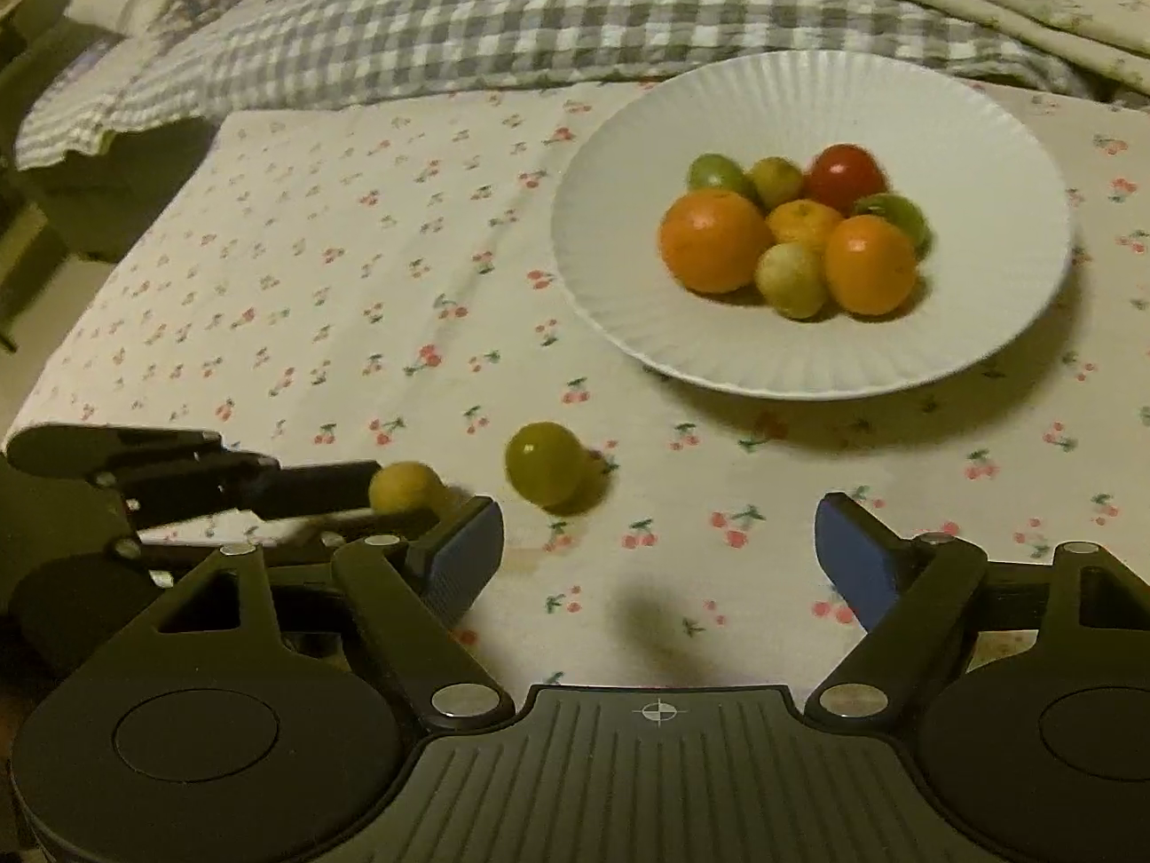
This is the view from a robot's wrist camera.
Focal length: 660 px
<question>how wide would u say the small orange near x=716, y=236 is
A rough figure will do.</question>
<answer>4cm.</answer>
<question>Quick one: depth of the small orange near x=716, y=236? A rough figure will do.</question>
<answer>23cm.</answer>
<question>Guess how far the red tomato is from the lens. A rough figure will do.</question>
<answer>26cm.</answer>
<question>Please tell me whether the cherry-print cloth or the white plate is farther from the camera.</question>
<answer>The cherry-print cloth.</answer>
